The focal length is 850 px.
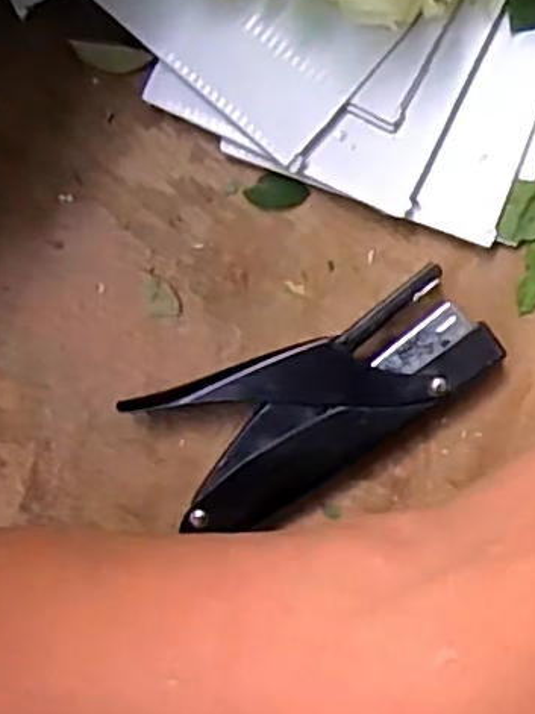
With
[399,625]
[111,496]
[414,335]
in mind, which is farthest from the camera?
[111,496]

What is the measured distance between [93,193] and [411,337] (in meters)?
0.15

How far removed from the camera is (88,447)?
1.228ft

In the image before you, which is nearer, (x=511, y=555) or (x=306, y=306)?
(x=511, y=555)

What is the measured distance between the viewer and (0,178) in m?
0.38

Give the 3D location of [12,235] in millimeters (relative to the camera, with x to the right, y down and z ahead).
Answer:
(-110, -52, 377)

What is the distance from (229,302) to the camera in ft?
1.21

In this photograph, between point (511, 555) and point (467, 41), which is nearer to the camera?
point (511, 555)

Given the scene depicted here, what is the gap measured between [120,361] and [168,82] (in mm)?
118

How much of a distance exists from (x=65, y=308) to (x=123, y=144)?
75 millimetres

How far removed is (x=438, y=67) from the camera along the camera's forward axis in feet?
1.13

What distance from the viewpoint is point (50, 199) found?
1.229 ft

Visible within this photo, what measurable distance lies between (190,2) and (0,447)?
203 mm

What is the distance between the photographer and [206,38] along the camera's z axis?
350 millimetres

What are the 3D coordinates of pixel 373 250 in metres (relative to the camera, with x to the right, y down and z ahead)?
(0.045, -0.045, 0.359)

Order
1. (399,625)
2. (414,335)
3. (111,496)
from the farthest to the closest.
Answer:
(111,496), (414,335), (399,625)

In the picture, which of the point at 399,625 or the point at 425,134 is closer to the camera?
the point at 399,625

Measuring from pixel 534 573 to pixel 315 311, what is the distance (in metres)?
0.20

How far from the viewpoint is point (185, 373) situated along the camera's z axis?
37.0 cm

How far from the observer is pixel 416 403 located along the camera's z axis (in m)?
0.33

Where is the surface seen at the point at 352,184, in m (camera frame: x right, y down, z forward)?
(0.035, -0.071, 0.350)

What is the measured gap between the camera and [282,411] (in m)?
0.34

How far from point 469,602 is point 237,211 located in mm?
231
